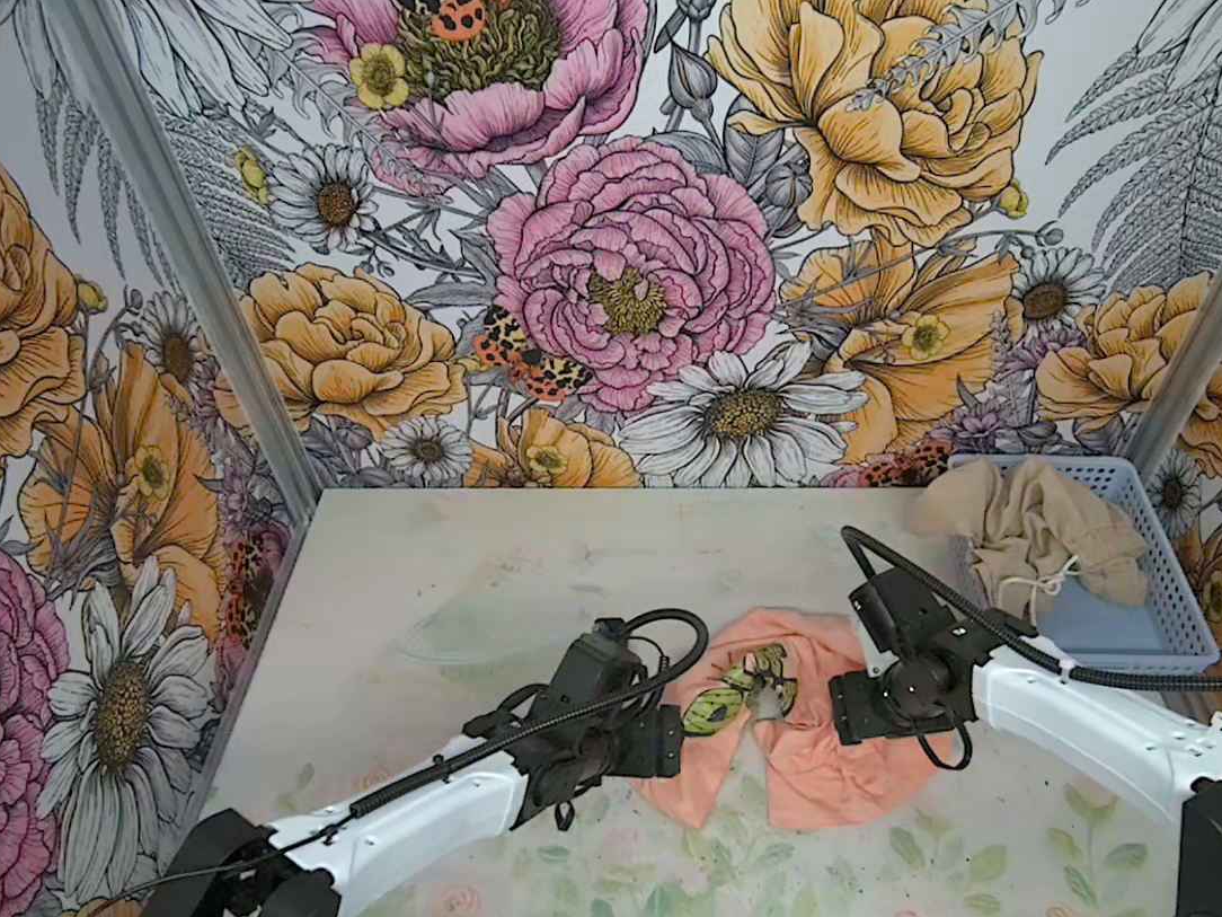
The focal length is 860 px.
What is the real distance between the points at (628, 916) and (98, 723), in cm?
55.1
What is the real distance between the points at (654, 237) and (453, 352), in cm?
30.0
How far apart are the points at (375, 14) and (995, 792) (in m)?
1.009
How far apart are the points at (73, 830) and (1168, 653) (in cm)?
119.7
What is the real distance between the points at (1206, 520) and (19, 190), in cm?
131.4
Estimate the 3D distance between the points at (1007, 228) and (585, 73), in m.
0.491
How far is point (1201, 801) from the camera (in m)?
0.467
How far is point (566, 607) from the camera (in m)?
1.110
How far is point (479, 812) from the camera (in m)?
0.580
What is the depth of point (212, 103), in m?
0.864
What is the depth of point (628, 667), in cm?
70.5
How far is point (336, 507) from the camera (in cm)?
123.2
